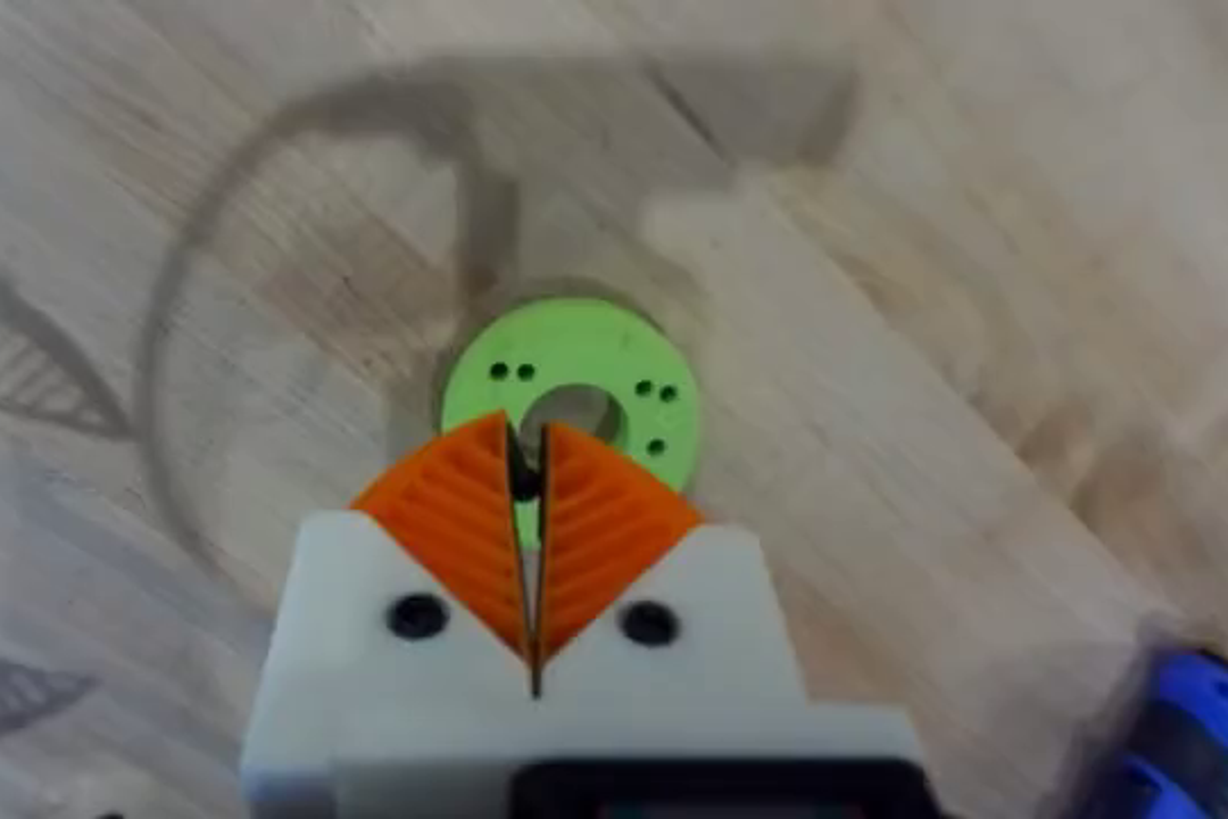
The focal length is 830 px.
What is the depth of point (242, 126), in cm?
25.6
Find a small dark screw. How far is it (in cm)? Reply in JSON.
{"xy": [417, 617], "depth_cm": 14.3}
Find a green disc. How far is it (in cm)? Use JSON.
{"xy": [567, 342], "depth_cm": 26.7}
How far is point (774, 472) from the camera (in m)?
0.311
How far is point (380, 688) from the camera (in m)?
0.127
